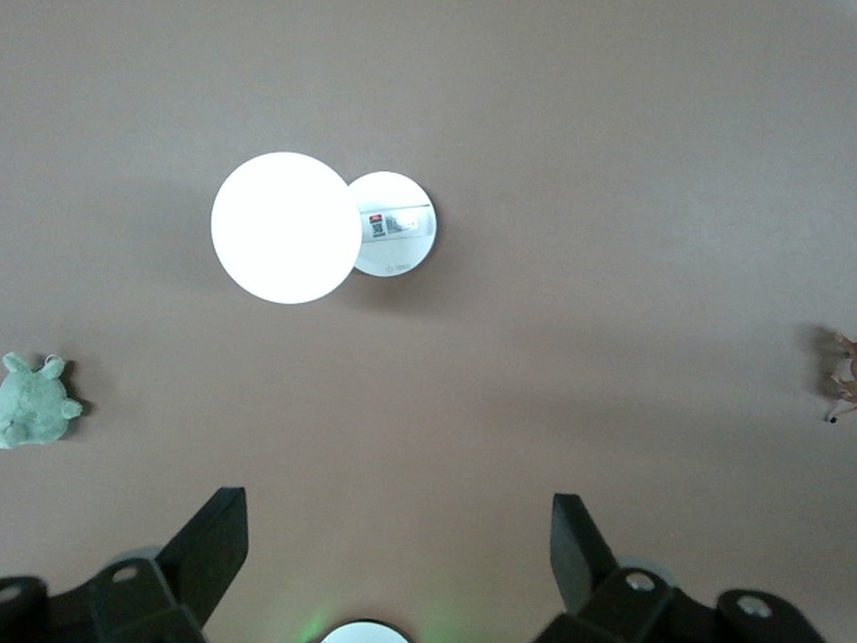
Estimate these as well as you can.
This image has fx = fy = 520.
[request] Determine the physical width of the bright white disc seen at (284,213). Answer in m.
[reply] 0.113
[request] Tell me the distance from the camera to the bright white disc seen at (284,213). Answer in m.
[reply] 0.401
